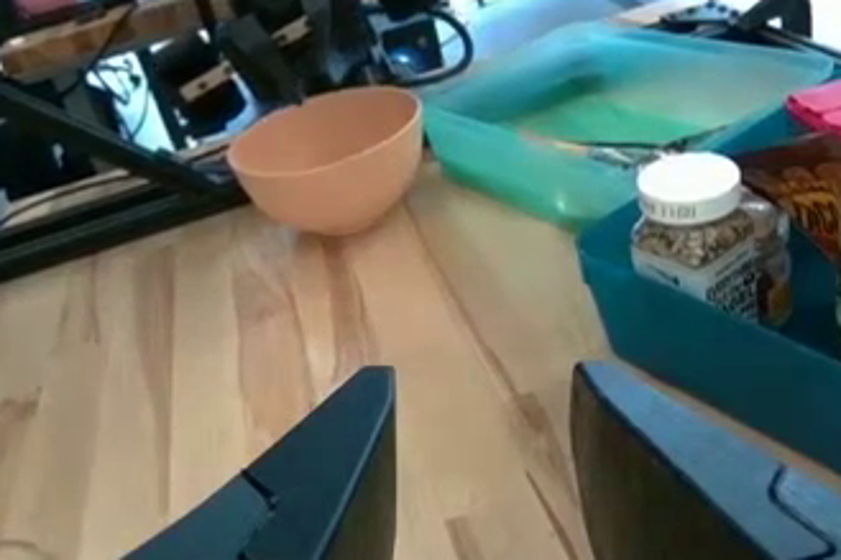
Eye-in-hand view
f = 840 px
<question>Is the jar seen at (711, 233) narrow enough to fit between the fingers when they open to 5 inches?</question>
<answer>yes</answer>
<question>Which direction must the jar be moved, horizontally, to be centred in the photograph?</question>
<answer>left</answer>
